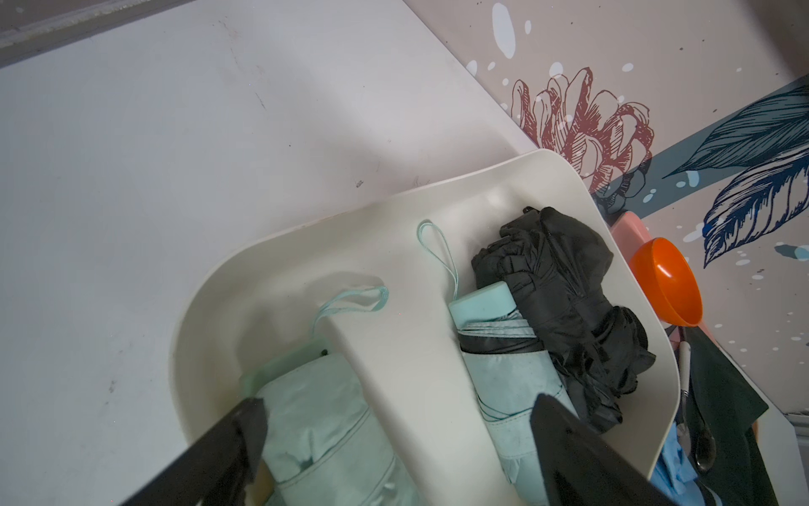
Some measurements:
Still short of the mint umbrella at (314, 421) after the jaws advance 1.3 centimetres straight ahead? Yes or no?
Yes.
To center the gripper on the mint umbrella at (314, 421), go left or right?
Left.
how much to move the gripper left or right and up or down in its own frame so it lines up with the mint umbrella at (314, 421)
4.3 centimetres left / 5.0 centimetres down.
